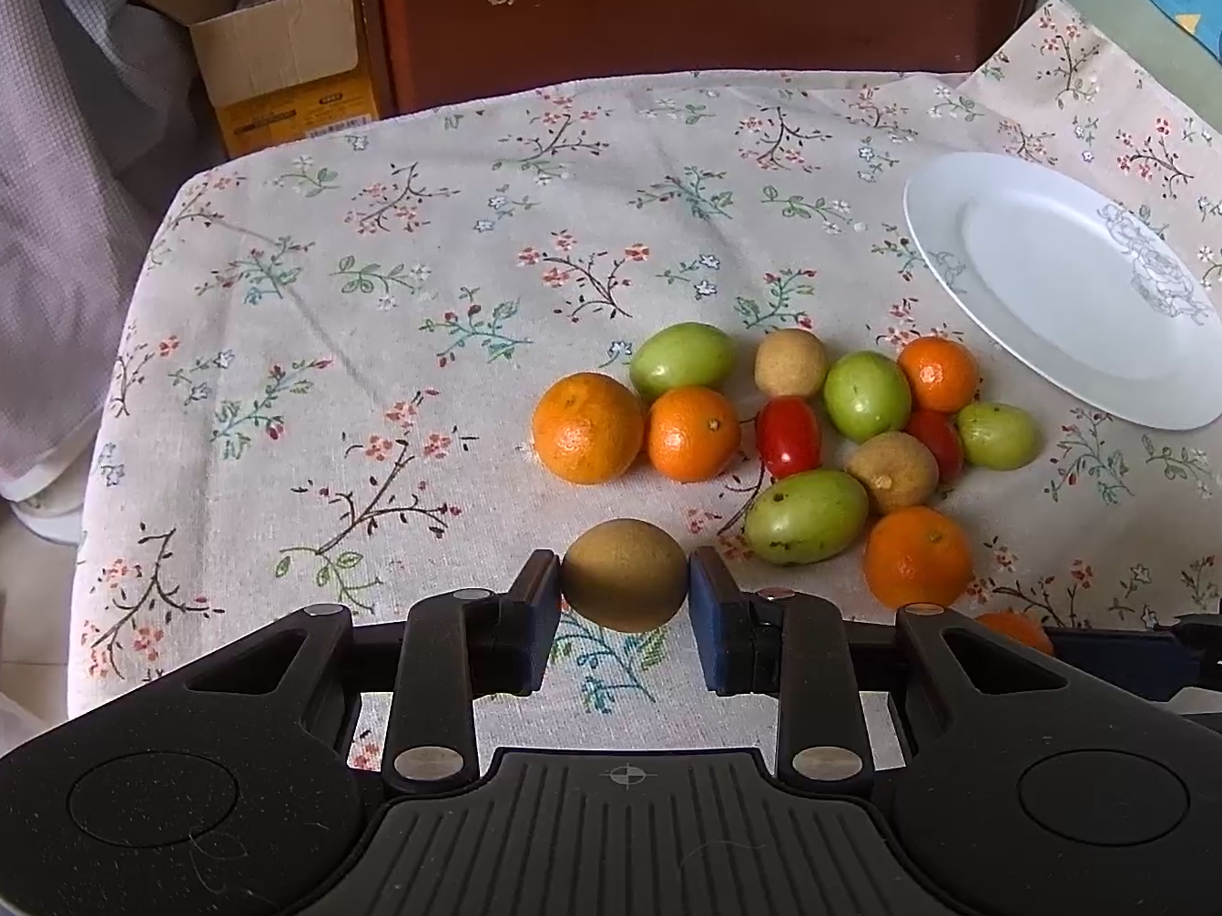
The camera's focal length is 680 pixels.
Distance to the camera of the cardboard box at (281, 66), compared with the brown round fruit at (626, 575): farther.
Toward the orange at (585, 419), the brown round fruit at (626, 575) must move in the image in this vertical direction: up.
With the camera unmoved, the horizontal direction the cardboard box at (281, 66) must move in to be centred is right.
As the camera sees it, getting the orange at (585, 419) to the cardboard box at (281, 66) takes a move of 9 inches left, 10 inches up and 8 inches forward.
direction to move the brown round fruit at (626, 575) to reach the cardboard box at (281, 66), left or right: left
